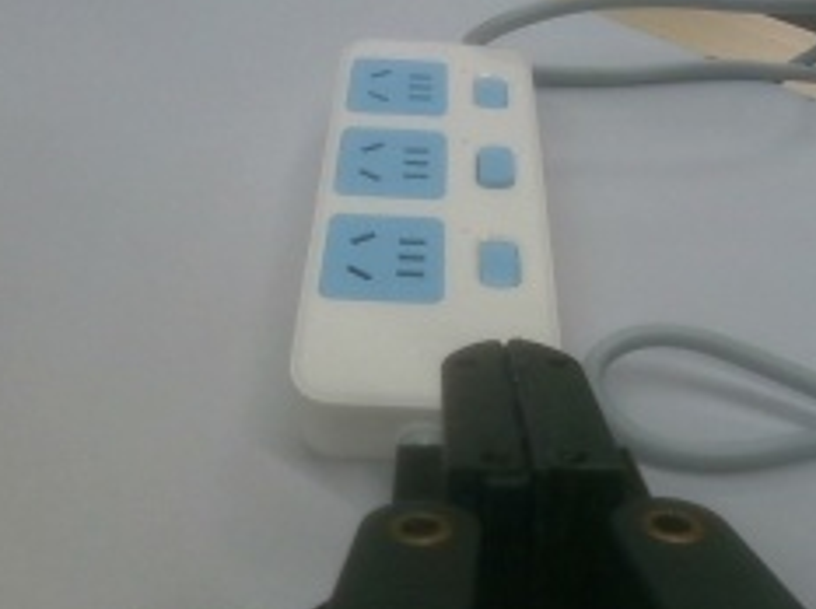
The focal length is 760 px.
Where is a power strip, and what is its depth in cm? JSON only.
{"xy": [429, 281], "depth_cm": 21.2}
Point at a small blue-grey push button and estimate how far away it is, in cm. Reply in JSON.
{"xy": [495, 155], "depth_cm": 24.6}
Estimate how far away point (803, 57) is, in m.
0.335
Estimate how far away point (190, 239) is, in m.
0.258
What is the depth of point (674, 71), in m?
0.328
